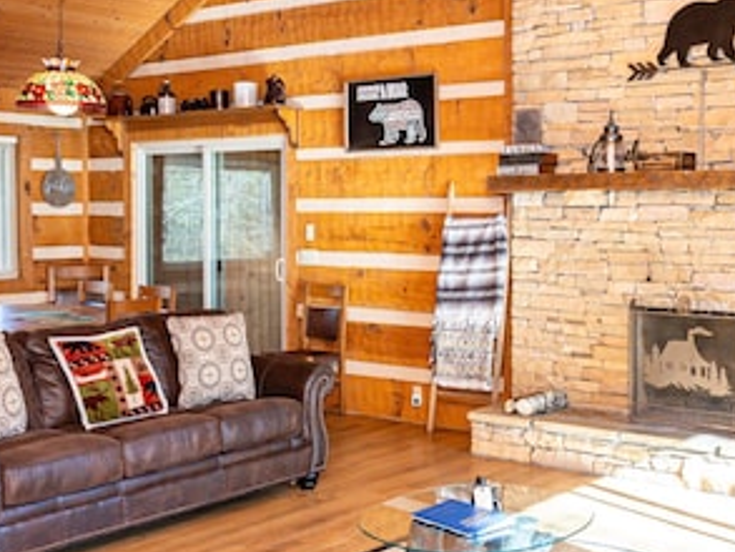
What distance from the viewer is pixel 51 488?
475 cm

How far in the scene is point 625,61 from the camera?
6722 millimetres

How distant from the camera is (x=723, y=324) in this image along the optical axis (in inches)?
243

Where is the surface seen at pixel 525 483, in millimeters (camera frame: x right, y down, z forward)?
(873, 1143, 6170)

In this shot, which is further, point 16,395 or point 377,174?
point 377,174

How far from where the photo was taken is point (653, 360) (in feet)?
21.3

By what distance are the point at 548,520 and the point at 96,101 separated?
458 cm

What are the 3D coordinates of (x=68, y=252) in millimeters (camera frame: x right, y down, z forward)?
(-2648, -208, 10149)

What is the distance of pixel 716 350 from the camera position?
6231mm

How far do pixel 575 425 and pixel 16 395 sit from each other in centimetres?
310

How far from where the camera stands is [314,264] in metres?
8.57

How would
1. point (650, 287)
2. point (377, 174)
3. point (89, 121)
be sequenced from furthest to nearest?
point (89, 121), point (377, 174), point (650, 287)

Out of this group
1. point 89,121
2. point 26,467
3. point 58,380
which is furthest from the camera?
point 89,121

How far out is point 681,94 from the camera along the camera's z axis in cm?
649

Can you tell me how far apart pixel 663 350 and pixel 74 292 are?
5.51 metres

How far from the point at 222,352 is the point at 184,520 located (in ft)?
3.08

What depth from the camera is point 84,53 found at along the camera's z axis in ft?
31.6

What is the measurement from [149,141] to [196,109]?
836 millimetres

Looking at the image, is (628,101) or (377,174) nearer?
(628,101)

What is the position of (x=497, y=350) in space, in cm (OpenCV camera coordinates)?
(86, 49, 736)

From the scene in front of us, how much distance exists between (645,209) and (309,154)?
115 inches

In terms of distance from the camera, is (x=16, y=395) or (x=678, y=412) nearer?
(x=16, y=395)

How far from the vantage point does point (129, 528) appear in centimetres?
529
